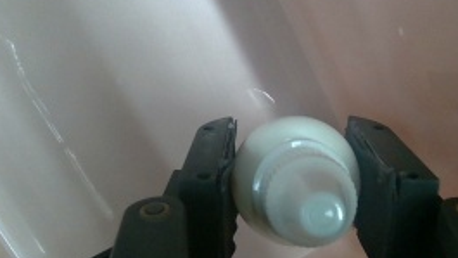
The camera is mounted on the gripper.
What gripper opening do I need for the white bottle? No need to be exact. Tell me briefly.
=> Around 0.03 m across.
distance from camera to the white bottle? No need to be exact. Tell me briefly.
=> Roughly 0.08 m from the viewpoint.
